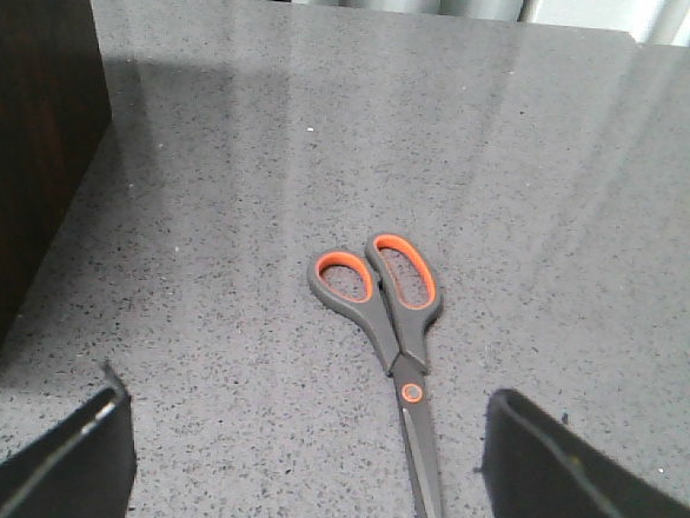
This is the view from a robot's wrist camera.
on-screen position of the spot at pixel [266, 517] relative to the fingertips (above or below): Below.
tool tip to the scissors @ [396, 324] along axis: 20 centimetres.
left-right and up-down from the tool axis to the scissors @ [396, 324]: 5 centimetres to the right, 7 centimetres down.
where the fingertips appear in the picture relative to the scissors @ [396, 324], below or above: Below.
